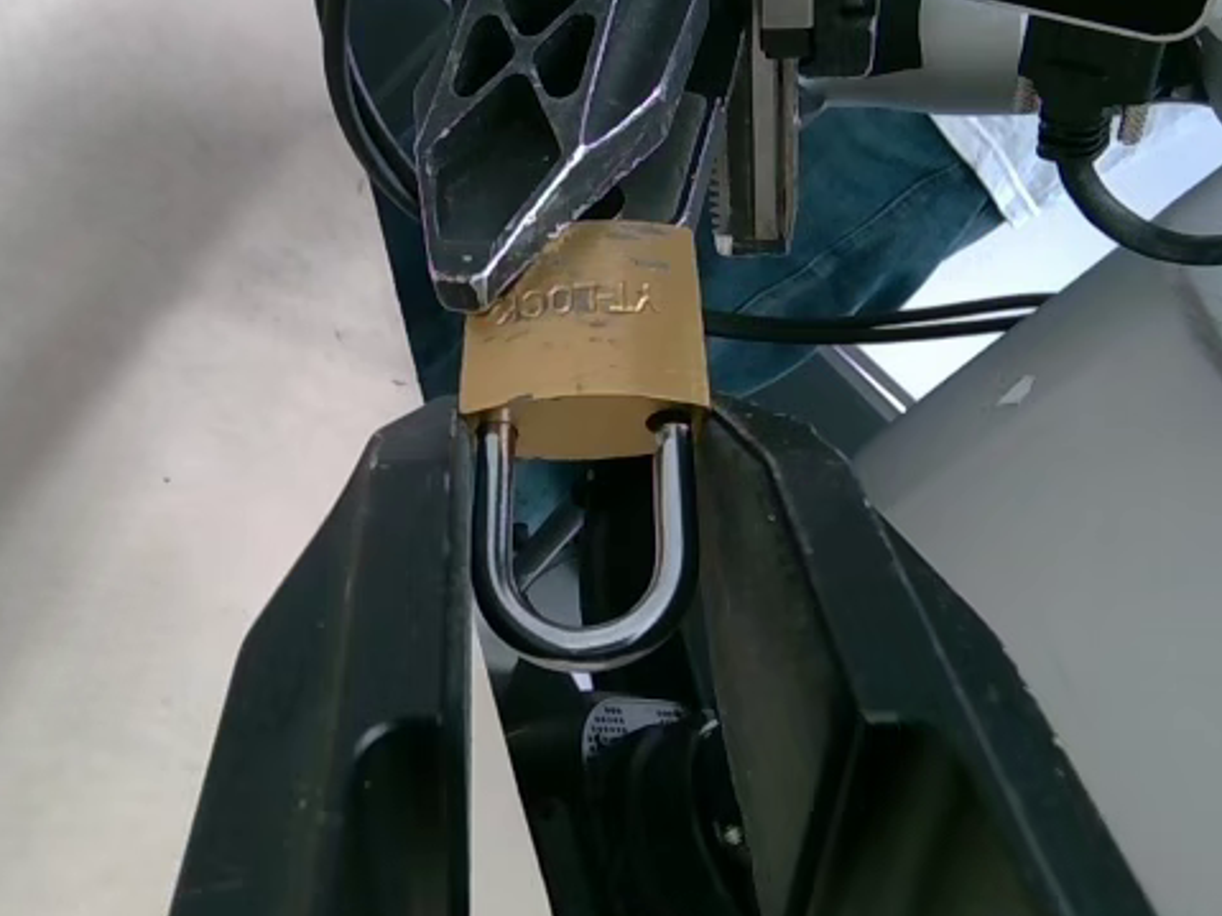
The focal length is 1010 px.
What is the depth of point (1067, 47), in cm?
14.7
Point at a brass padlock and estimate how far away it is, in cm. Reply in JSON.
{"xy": [582, 345], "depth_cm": 9.7}
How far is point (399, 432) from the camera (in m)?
0.090
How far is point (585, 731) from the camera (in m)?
0.341
